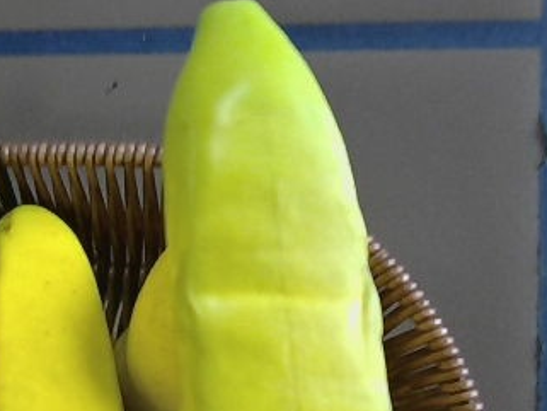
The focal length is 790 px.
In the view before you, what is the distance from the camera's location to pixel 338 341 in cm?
12.9

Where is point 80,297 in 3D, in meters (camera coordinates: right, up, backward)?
(-0.051, -0.024, -0.206)

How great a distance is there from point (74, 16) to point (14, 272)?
141 millimetres

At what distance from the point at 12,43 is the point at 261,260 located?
0.701 ft

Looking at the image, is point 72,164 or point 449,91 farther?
point 449,91

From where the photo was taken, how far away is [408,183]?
28.8 cm

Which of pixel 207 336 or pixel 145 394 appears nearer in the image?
pixel 207 336

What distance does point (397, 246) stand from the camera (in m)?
0.28

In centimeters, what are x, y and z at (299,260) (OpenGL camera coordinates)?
(0.4, -0.9, -13.2)

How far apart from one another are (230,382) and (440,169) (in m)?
0.18

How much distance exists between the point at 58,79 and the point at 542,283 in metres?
0.19

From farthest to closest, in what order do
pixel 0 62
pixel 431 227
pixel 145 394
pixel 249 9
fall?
1. pixel 0 62
2. pixel 431 227
3. pixel 145 394
4. pixel 249 9

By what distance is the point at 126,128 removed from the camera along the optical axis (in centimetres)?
29.8

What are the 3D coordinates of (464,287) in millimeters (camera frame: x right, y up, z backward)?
(67, -29, -280)

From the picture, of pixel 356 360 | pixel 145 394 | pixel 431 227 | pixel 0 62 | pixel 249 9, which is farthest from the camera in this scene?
pixel 0 62

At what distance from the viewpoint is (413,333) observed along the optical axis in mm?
240

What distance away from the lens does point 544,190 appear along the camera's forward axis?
0.933 ft

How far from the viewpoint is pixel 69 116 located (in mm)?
300

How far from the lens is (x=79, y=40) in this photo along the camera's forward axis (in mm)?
305

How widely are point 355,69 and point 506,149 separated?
6.1 centimetres

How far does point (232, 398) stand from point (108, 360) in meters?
0.08

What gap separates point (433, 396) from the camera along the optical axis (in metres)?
0.24
